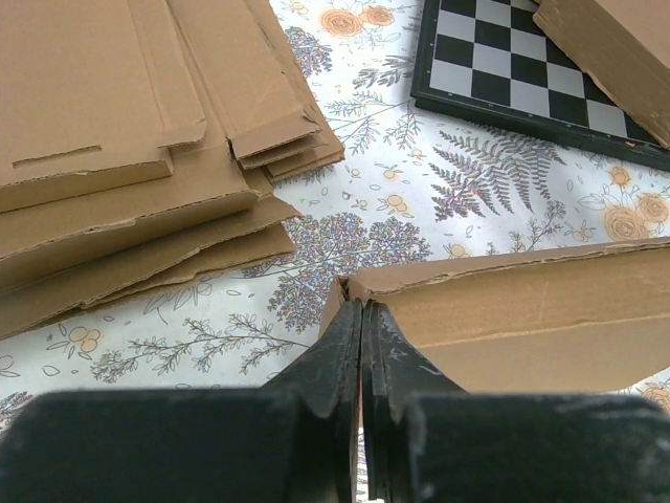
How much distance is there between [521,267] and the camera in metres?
0.173

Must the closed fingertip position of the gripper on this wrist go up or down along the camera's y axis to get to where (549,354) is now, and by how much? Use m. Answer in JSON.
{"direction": "down", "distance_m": 0.023}

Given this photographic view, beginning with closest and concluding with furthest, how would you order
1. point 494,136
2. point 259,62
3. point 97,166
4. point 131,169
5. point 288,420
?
point 288,420 < point 131,169 < point 97,166 < point 259,62 < point 494,136

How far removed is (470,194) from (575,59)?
0.189m

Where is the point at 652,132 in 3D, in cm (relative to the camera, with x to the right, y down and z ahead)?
(27.9, -10.5, 37.1)

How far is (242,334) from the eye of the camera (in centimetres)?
28.1

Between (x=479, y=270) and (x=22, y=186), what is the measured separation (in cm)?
24.7

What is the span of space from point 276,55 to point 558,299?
11.59 inches

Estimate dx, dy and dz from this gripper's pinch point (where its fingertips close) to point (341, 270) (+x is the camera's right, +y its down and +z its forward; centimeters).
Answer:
(-0.6, -0.7, 15.8)

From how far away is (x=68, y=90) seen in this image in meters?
0.326

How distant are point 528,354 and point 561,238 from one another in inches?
7.81

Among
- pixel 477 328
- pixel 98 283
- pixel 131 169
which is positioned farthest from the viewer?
pixel 131 169

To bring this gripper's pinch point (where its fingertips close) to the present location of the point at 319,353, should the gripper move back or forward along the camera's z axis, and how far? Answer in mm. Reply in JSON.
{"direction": "back", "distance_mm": 53}

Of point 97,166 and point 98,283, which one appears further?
point 97,166

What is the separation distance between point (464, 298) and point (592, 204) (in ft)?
0.862

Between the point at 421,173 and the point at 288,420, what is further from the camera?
the point at 421,173

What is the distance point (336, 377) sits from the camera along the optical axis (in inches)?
3.26

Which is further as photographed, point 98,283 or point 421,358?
point 98,283

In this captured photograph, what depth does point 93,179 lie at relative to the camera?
274 millimetres

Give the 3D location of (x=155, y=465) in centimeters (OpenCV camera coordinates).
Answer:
(-1.2, 1.4, 3.1)

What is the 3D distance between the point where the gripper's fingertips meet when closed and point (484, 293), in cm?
4.8

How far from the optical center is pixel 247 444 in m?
0.031

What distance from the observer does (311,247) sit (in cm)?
31.3

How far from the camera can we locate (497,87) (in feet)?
1.243

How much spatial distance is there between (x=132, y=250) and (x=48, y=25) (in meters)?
0.219

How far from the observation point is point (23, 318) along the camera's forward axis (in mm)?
226

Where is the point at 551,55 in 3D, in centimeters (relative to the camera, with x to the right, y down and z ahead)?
(20.4, -18.5, 40.7)
